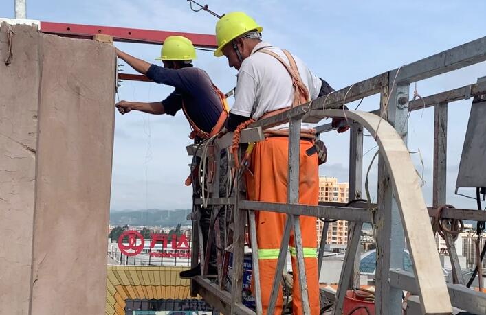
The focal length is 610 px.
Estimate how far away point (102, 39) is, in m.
3.25
